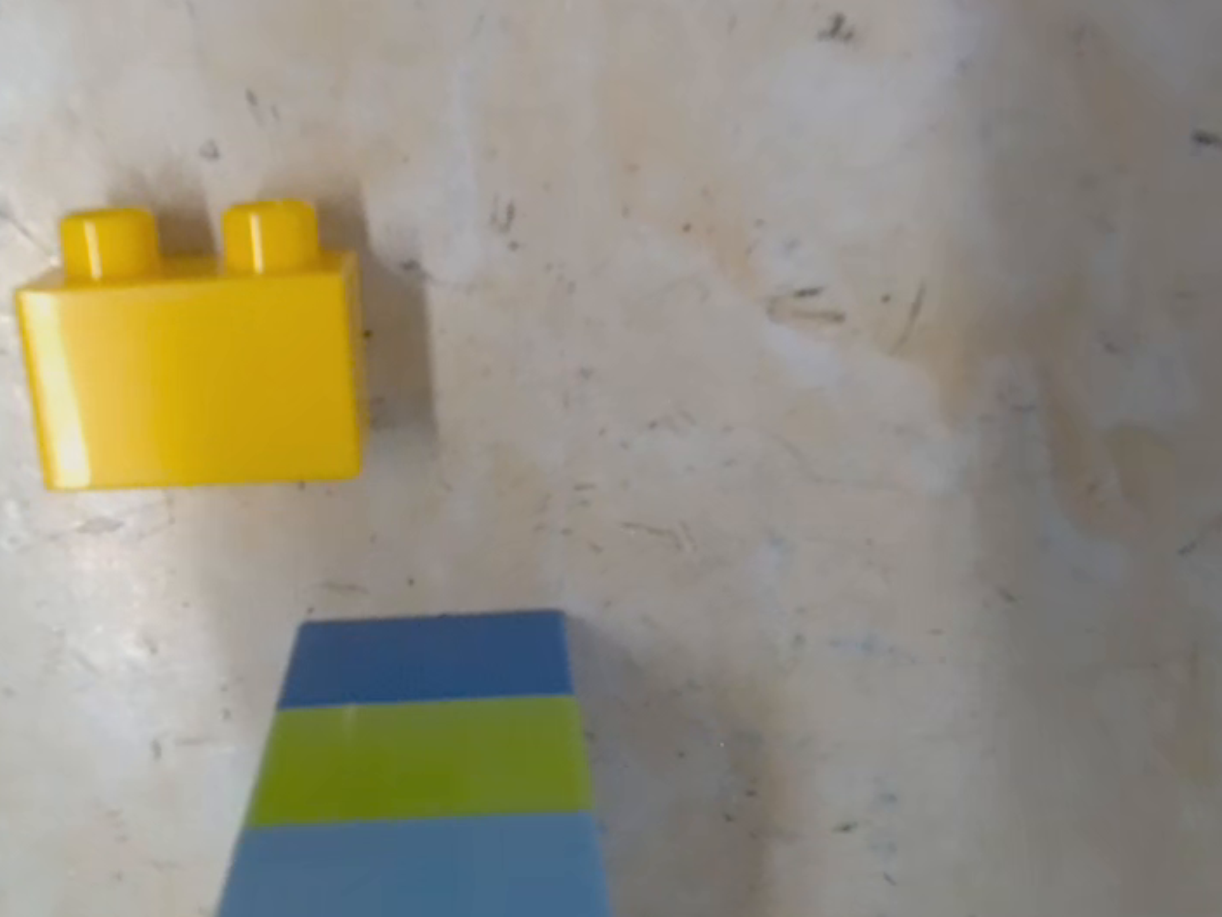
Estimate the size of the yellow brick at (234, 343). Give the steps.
Real size: about 3.2 cm
Endpoints: (23, 353), (361, 338)
Size in the image = sqrt((361 - 23)^2 + (353 - 338)^2) = 338 px
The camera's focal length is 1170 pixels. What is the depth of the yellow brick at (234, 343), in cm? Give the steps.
Distance = focal length * real size / size in the image = 1170 * 3.2 / 338 = 11.1 cm
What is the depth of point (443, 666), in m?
0.125
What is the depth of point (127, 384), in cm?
11.2
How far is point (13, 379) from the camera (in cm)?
12.7
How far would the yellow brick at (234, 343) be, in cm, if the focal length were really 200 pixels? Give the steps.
Distance = focal length * real size / size in the image = 200 * 3.2 / 338 = 1.9 cm
